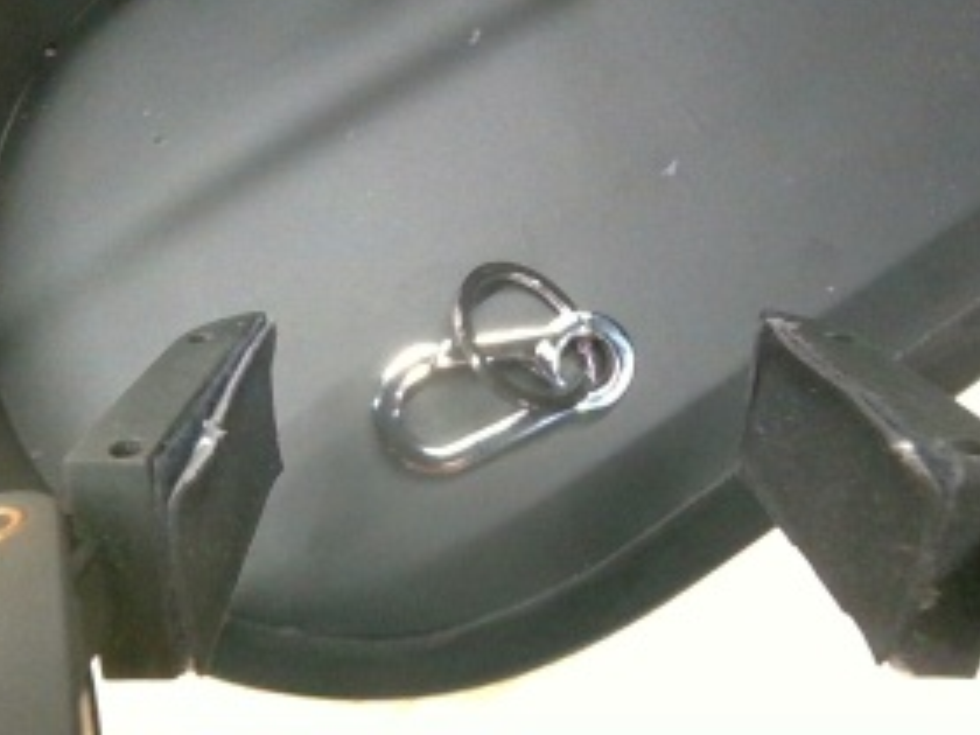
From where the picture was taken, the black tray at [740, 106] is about 15.7 centimetres away.
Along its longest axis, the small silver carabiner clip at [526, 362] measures 4.6 centimetres.
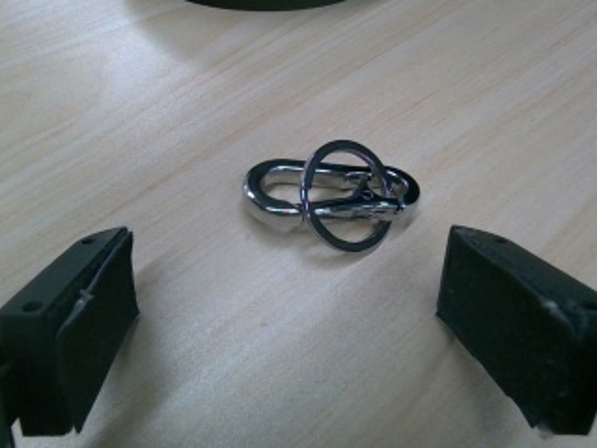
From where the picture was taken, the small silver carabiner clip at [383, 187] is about 11.2 centimetres away.
